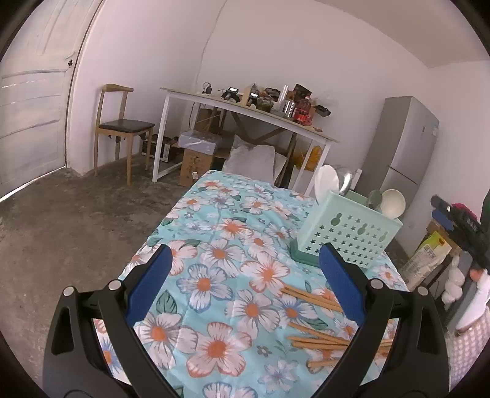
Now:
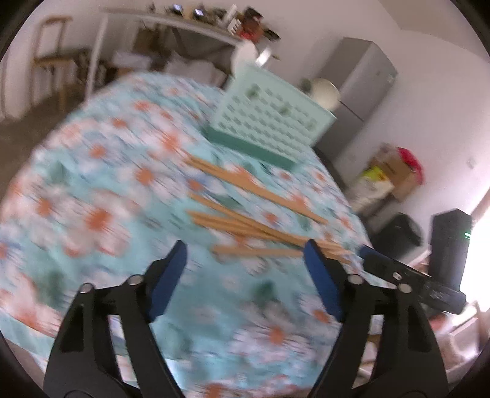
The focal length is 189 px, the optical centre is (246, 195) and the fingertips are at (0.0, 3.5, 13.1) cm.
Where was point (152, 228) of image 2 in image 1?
[263, 355]
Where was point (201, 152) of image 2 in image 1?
[295, 280]
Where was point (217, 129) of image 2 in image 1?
[304, 251]
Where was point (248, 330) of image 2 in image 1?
out of view
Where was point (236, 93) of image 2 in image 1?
[322, 221]
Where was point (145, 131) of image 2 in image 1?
[242, 261]
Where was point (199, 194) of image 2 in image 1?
[296, 321]
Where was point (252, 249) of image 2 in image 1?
[335, 359]
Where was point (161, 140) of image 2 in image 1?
[259, 270]
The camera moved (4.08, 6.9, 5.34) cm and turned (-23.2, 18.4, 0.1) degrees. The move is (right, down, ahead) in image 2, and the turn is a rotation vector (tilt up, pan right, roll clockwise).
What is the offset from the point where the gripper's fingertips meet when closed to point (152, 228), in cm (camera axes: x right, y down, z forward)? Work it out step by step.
Same point in image 1: (263, 355)
Lens distortion: too large to triangulate
Estimated depth ≈ 14.2 cm
Right of the camera ≈ -7.9 cm
Down from the camera ≈ 2.8 cm
From the fingertips = (right, down, depth) − fingertips = (-7.9, 2.8, 14.2) − (0.0, 3.5, 13.1) = (-7.9, -0.7, 1.1) cm
If I closed now, would that point be between the fingertips? no
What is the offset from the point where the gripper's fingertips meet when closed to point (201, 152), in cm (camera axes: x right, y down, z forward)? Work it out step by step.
Same point in image 1: (295, 280)
Lens distortion: too large to triangulate
Estimated depth ≈ 23.5 cm
Right of the camera ≈ -5.8 cm
Down from the camera ≈ -5.5 cm
From the fingertips = (right, down, depth) − fingertips = (-5.8, -5.5, 23.5) − (0.0, 3.5, 13.1) = (-5.8, -9.0, 10.4) cm
If I closed now, would that point be between the fingertips? no
